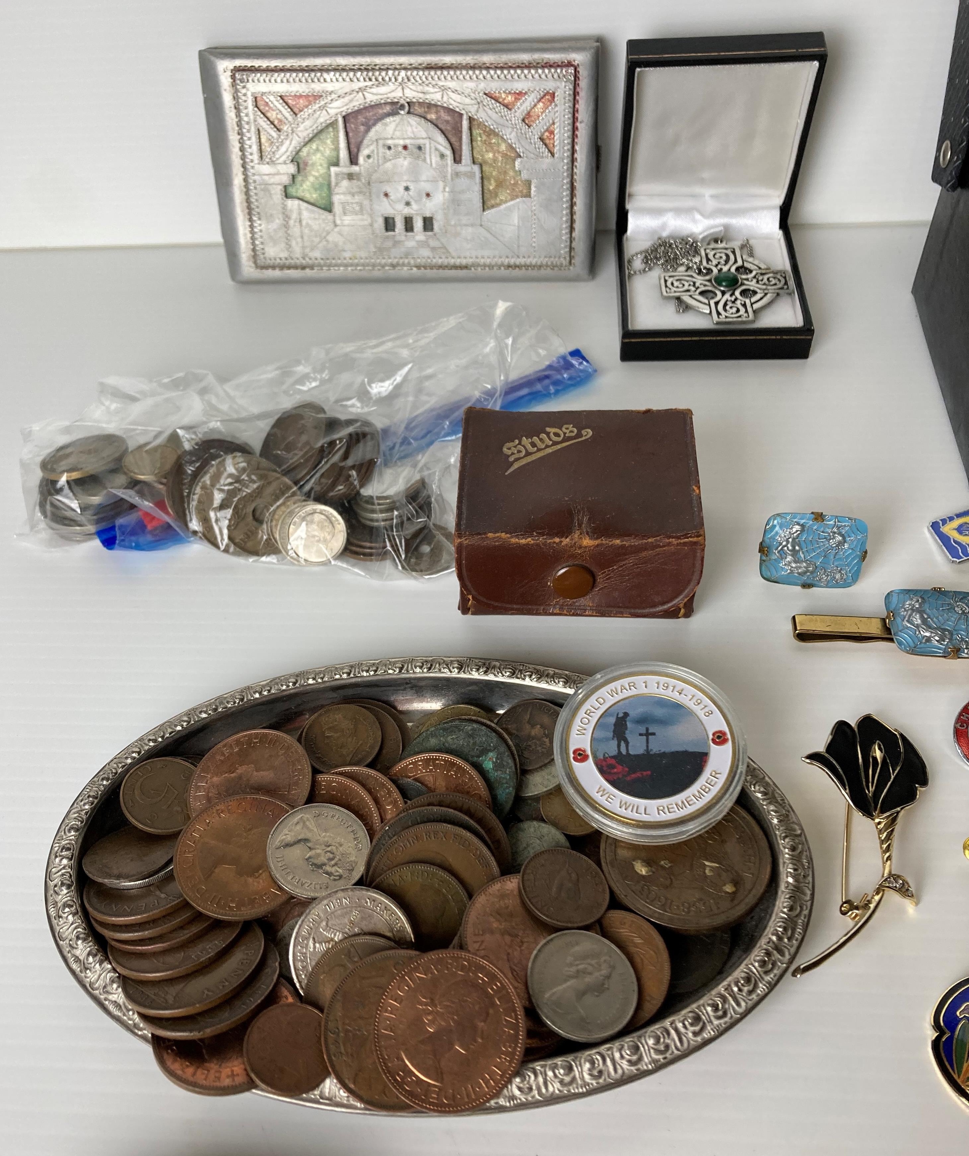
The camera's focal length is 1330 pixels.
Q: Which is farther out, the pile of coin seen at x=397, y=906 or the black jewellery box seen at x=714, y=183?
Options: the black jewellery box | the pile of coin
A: the black jewellery box
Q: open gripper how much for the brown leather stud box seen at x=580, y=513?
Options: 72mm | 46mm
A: 72mm
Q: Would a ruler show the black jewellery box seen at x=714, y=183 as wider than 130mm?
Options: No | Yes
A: No
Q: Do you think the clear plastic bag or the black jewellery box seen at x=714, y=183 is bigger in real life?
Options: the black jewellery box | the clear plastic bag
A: the clear plastic bag
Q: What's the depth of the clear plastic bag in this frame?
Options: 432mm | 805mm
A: 432mm
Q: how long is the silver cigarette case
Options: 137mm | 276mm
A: 137mm
